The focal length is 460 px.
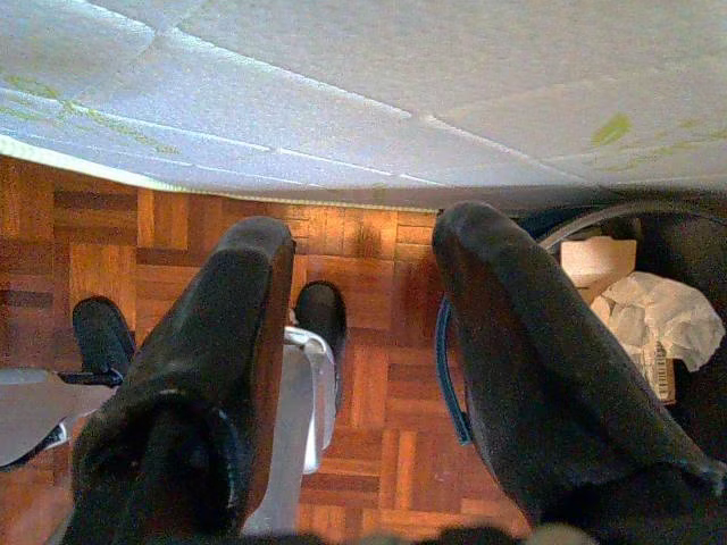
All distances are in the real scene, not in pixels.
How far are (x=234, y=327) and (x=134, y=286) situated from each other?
0.679 meters

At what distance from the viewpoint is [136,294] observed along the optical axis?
0.666 meters

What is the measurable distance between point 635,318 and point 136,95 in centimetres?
48.1

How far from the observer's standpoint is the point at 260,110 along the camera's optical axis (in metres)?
0.209

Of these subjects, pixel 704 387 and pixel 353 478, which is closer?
pixel 704 387

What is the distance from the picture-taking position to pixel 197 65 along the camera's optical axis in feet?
0.523

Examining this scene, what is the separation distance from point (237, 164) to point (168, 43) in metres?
0.212

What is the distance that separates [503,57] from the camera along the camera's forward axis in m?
0.140

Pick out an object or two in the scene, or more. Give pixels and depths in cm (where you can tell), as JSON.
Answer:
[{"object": "bin", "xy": [691, 252]}, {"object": "mattress", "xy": [375, 91], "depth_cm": 17.6}]

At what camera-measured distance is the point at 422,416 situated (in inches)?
26.80

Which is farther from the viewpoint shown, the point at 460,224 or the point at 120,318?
the point at 120,318

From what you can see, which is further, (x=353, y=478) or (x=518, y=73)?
(x=353, y=478)

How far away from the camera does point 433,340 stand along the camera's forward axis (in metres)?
0.668

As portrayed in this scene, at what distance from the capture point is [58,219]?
2.164 feet

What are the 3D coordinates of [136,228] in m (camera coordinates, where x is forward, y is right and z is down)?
(0.657, -0.323, -0.057)

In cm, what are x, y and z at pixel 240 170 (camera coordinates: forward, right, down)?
(38.6, -10.3, -8.2)

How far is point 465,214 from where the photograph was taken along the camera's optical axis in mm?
98

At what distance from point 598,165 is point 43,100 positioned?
12.00 inches
